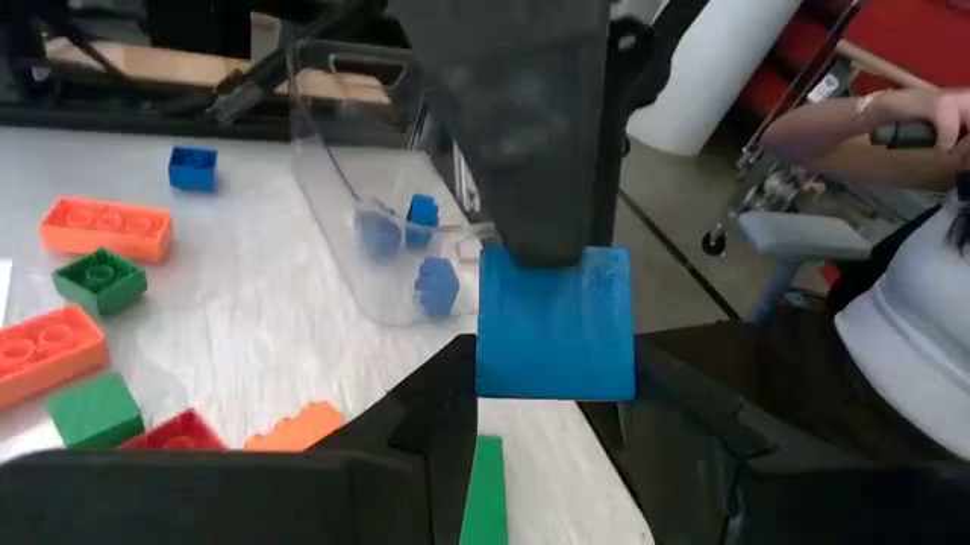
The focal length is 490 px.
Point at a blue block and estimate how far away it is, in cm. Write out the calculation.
Pixel: (553, 321)
Opposite edges: (478, 321), (633, 324)
Size in the image = √((633 - 478)² + (324 - 321)²) = 155 px
Real size ≈ 2.9 cm
Distance = focal length · real size / size in the image = 490 · 2.9 / 155 = 9.2 cm
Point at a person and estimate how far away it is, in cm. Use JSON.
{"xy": [925, 303], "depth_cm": 58.7}
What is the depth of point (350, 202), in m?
0.319
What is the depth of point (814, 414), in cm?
64.4
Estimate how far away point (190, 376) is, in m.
0.289
